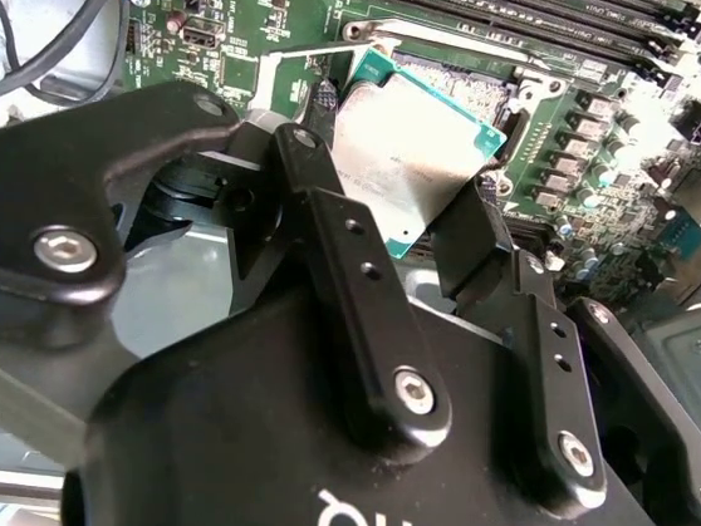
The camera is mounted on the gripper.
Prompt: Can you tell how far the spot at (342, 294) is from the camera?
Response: around 3.0 in

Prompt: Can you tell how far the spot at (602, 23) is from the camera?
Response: around 7.8 in

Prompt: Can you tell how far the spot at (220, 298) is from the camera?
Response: around 9.5 in

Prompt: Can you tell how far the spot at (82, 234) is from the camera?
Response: around 2.6 in

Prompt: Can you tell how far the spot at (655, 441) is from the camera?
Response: around 3.9 in

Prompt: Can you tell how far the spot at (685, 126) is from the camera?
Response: around 8.9 in

